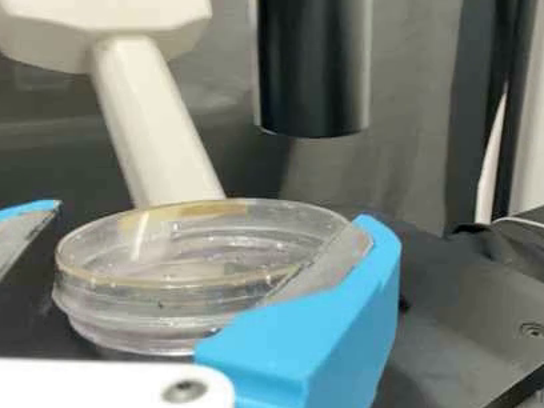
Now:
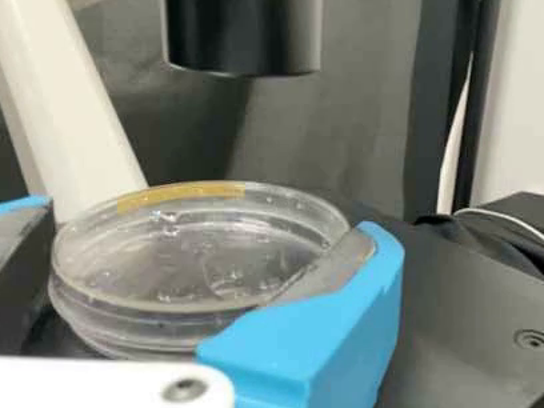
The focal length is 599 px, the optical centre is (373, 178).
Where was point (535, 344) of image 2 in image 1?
[535, 334]
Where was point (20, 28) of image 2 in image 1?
[130, 84]
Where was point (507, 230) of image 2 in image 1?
[541, 237]
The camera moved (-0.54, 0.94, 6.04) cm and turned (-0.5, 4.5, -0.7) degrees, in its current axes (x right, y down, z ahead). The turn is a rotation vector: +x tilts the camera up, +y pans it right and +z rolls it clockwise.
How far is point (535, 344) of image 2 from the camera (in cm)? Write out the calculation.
Match in image 1: (535, 334)
Lens distortion: small
With the camera's turn undone = (535, 334) rotated by (0.5, -4.5, 0.7) degrees = (483, 327)
Disparity in x = 483 - 535 = -52 px
Pixels from centre = 483 - 373 = 110 px
Depth = (focal length * move right - pixels from centre * move ahead) / disparity = (599 * (-0.54) - 110 * 6.04) / (-52) = (-323.46 - 664.4) / (-52) = -987.86 / (-52) = 19.0 cm
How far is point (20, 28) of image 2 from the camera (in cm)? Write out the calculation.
Match in image 1: (130, 84)
Lens distortion: small
With the camera's turn undone = (130, 84) rotated by (0.5, -4.5, 0.7) degrees = (74, 72)
Disparity in x = 74 - 20 = 54 px
Pixels from centre = 74 - 373 = -299 px
Depth = (focal length * move right - pixels from centre * move ahead) / disparity = (599 * (-0.54) - (-299) * 6.04) / 54 = (-323.46 - (-1805.96)) / 54 = 1482.5 / 54 = 27.5 cm
